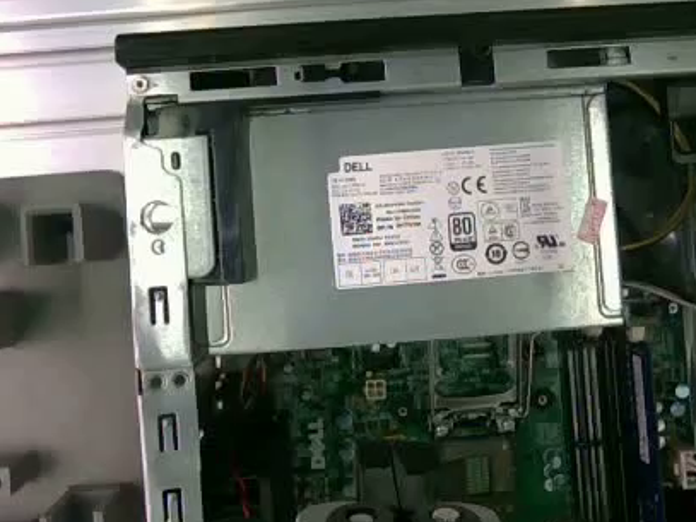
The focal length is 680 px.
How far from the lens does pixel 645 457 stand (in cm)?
34.7

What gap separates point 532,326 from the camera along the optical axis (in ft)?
0.728

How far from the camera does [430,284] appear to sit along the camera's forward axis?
0.724ft

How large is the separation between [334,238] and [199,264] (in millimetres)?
43

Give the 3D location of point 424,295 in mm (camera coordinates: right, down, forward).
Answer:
(25, 11, 221)

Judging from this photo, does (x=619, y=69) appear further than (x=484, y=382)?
No

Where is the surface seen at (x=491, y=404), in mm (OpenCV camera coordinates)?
(75, 74, 358)

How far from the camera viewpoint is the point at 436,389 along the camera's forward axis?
361 mm

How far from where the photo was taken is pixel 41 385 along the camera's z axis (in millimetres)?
370

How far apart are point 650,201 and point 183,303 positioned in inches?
10.80

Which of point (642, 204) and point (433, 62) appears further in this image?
point (642, 204)

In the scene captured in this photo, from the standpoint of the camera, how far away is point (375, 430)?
36.2cm

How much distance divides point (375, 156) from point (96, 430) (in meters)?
0.244

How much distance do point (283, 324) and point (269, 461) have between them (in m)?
0.120

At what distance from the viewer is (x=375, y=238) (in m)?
0.220

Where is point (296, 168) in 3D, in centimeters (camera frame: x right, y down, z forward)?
(-1.6, -3.0, 21.8)

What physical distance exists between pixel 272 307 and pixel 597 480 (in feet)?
0.765

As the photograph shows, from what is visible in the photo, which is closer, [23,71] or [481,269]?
[481,269]

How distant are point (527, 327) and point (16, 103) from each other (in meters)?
0.306

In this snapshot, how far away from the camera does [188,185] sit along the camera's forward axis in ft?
0.674

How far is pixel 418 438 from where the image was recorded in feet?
1.187
